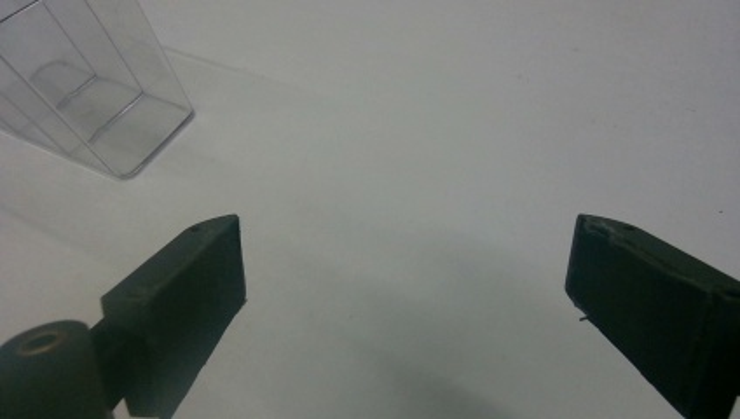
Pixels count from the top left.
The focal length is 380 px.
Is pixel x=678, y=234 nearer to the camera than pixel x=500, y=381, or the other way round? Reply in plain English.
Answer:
Pixel x=500, y=381 sits closer.
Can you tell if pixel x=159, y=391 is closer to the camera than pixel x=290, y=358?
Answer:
Yes.
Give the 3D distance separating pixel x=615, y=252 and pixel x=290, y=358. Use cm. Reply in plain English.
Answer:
Roughly 12.2 centimeters.
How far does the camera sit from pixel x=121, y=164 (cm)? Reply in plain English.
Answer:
I'd say 21.2 centimeters.
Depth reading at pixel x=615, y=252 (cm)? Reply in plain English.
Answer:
The camera is 7.7 centimeters from pixel x=615, y=252.
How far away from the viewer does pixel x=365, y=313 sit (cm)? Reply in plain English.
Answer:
Roughly 16.2 centimeters.
